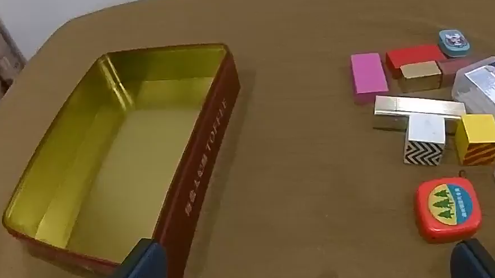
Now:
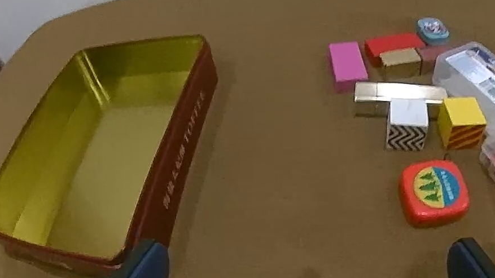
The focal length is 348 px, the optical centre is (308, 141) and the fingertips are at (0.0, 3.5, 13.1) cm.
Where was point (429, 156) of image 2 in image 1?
[445, 172]
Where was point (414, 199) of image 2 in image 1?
[428, 216]
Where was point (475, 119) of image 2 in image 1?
[491, 136]
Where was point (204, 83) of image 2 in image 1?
[227, 91]
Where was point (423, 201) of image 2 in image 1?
[436, 218]
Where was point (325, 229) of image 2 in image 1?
[341, 240]
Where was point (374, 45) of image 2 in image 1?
[395, 57]
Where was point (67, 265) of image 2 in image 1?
[87, 266]
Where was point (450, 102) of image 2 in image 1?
[468, 118]
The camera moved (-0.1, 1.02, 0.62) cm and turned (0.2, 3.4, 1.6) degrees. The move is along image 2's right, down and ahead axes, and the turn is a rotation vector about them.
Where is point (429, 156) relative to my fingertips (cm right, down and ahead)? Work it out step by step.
Match in image 1: (445, 172)
Lens distortion: too large to triangulate
Estimated depth ≈ 25.0 cm
Right of the camera ≈ 9.1 cm
Down from the camera ≈ 1.1 cm
From the fingertips = (right, down, depth) - fingertips = (9.1, 1.1, 25.0) - (0.0, 3.5, 13.1) = (9.1, -2.4, 11.9) cm
Between the fingers? no
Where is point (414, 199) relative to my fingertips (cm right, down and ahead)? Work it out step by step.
Match in image 1: (428, 216)
Lens distortion: too large to triangulate
Estimated depth ≈ 21.5 cm
Right of the camera ≈ 6.8 cm
Down from the camera ≈ 3.8 cm
From the fingertips = (right, down, depth) - fingertips = (6.8, 3.8, 21.5) - (0.0, 3.5, 13.1) = (6.8, 0.3, 8.4) cm
Between the fingers? no
